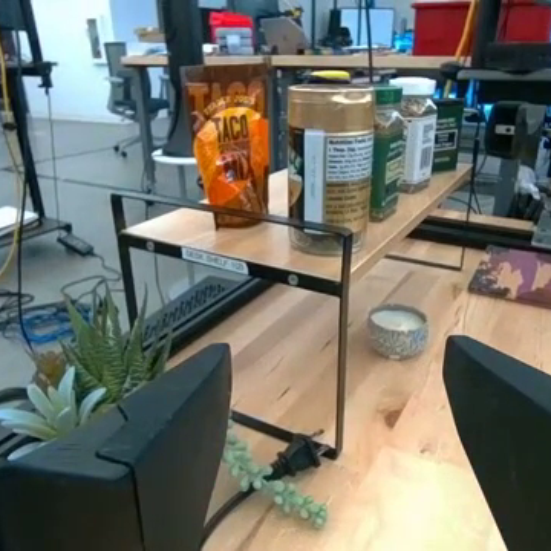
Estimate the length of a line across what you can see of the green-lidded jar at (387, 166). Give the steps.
Real span ≈ 10.4 cm
Opposite edges: (385, 218), (391, 87)
Span in the image = √((391 − 385)² + (218 − 87)²) = 131 px
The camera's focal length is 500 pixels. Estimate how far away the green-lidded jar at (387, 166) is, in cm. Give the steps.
Depth = focal length × real span ÷ span in the image = 500 × 10.4 ÷ 131 = 39.7 cm
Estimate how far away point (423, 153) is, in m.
0.49
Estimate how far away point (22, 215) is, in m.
2.52
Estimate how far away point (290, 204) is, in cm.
35.4
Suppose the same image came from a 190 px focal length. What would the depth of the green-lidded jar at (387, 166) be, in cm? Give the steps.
Depth = focal length × real span ÷ span in the image = 190 × 10.4 ÷ 131 = 15.1 cm
